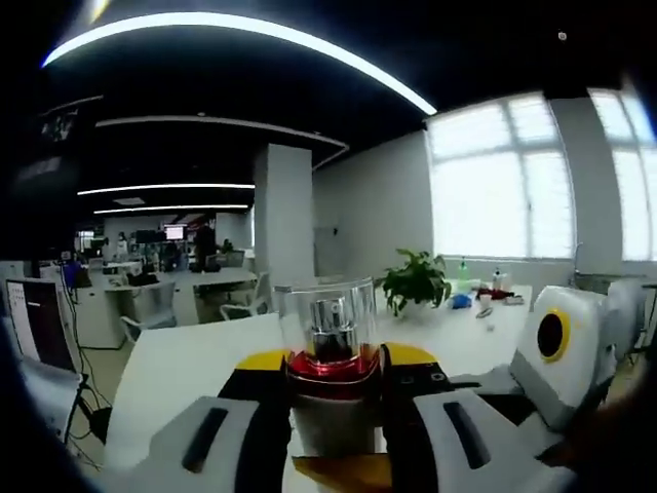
Relative to the camera, the surface at 445,191 sits at a depth of 234 centimeters.
The range from the camera to the white bottle at 334,421 is 8 centimeters.
Between the white table at 195,359 and the surface at 451,106, the greater distance from the camera belongs to the surface at 451,106.
The surface at 445,191 and the white table at 195,359 are 277 centimeters apart.
